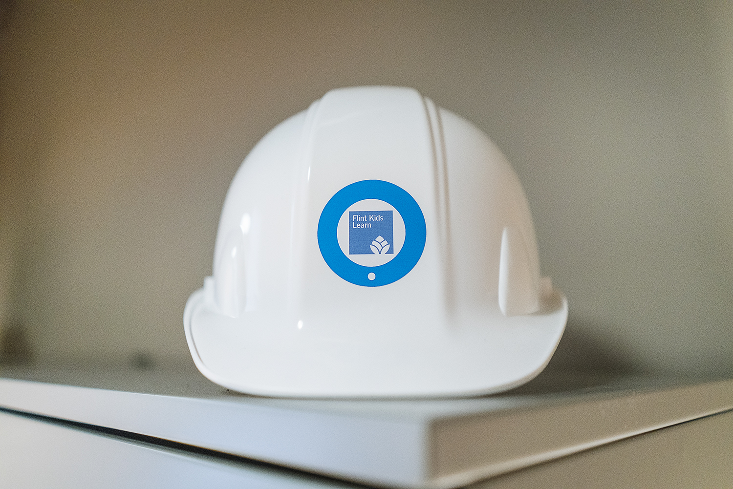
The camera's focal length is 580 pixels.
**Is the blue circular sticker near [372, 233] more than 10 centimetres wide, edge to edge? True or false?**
False

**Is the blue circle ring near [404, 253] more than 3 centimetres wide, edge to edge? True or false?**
True

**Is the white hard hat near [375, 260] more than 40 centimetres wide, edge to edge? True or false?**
False

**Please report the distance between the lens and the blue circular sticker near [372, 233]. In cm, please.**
Approximately 34 centimetres

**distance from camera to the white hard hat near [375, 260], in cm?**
Approximately 34 centimetres

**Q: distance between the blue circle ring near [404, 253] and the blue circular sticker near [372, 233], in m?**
Approximately 0.02 metres

